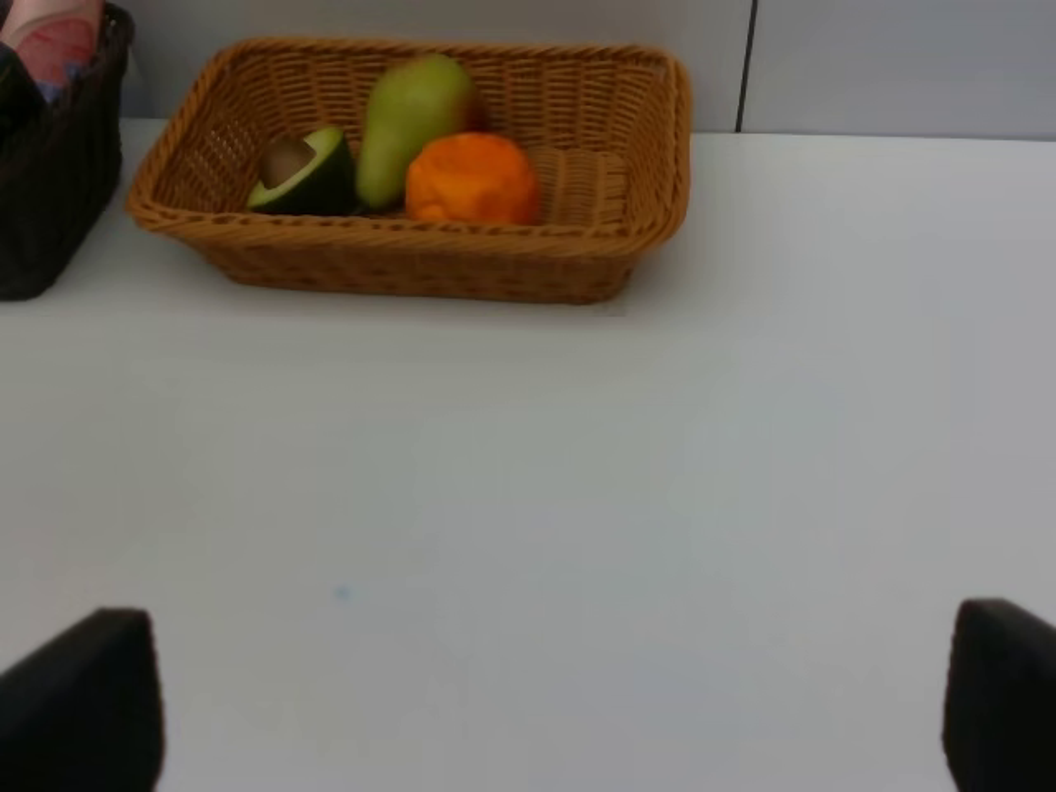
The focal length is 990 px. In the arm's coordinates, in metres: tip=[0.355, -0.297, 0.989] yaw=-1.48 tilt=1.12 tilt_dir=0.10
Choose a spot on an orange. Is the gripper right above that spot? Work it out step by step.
Orange: at (474, 177)
Spot straight below the gripper: below the picture
Gap right in the picture: about -0.032 m
Gap up in the picture: about 0.387 m
Picture right, in the arm's axes = (cos(yaw), sin(yaw)) = (cos(-1.48), sin(-1.48)) = (0.091, -0.996)
Picture up, in the arm's axes = (-sin(yaw), cos(yaw)) = (0.996, 0.091)
Move = gap right * picture right + gap up * picture up = -0.032 * (0.091, -0.996) + 0.387 * (0.996, 0.091) = (0.383, 0.067) m
New position = tip + move = (0.355, -0.297) + (0.383, 0.067) = (0.738, -0.230) m
Length of the move = sqrt(0.383^2 + 0.067^2) = 0.389 m
Lined up (within 0.02 m)? 0.389 >= 0.02, so no
